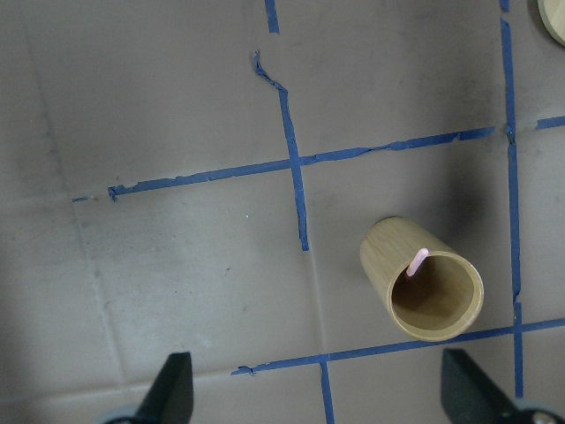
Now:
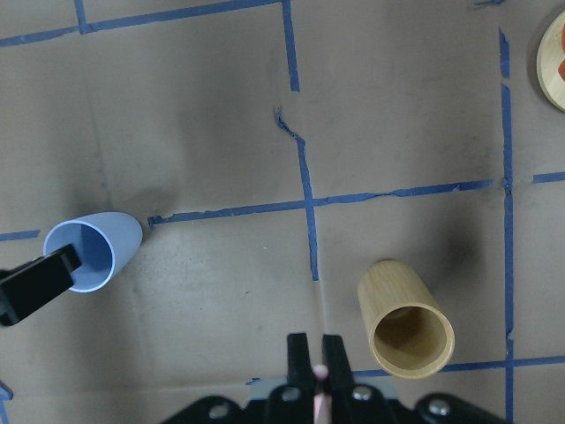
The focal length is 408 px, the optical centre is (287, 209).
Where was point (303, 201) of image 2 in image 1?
[288, 161]
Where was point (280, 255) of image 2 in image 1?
[264, 224]
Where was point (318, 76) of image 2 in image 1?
[299, 14]
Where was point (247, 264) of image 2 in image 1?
[227, 236]
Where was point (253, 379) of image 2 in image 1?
[240, 367]
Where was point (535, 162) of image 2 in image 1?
[539, 106]
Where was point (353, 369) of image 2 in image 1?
[350, 348]
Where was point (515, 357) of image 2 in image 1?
[523, 322]
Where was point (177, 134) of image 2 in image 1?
[138, 87]
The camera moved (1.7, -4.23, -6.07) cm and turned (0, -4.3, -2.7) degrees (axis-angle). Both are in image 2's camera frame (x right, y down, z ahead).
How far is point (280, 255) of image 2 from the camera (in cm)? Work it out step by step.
In image 1: (264, 224)
Lens distortion: small
Without the rotation = (264, 224) rotated by (0, 4.3, 2.7) degrees = (294, 224)
Shift in y = 224 - 255 = -31 px
Pixels from centre = 224 - 209 = 15 px
Depth = (focal length * move down - pixels from centre * move ahead) / shift = (408 * (-4.23) - 15 * (-6.07)) / (-31) = (-1725.84 - (-91.05)) / (-31) = -1634.79 / (-31) = 52.7 cm
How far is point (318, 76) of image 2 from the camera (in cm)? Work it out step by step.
In image 1: (299, 14)
Lens distortion: small
Without the rotation = (299, 14) rotated by (0, 4.3, 2.7) degrees = (339, 14)
Shift in y = 14 - 76 = -62 px
Pixels from centre = 14 - 209 = -195 px
Depth = (focal length * move down - pixels from centre * move ahead) / shift = (408 * (-4.23) - (-195) * (-6.07)) / (-62) = (-1725.84 - 1183.65) / (-62) = -2909.49 / (-62) = 46.9 cm
